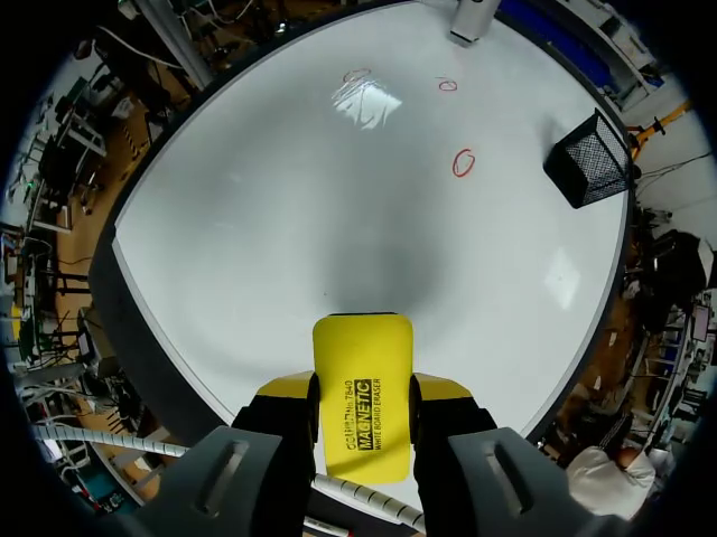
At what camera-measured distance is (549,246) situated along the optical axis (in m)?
0.193

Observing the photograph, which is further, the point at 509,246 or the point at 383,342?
the point at 509,246

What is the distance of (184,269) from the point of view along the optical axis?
189 mm

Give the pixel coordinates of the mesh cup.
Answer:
[590, 157]

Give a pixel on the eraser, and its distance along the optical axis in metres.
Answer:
(361, 396), 0.096 metres

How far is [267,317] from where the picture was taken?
0.187 metres

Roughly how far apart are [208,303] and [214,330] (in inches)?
1.01

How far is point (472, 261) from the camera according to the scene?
191 mm

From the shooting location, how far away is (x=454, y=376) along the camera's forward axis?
0.605ft

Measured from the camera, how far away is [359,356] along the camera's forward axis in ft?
0.324

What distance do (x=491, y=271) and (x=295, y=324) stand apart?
177mm

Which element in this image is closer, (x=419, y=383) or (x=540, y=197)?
(x=419, y=383)

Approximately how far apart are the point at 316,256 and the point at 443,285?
10.7 cm

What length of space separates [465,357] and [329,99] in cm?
29.1

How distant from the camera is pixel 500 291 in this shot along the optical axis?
0.190 meters

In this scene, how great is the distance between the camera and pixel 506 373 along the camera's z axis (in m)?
0.184

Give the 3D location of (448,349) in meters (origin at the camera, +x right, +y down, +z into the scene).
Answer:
(0.072, 0.065, 0.186)

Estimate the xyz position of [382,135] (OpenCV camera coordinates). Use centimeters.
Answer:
(1.8, -13.2, 19.9)
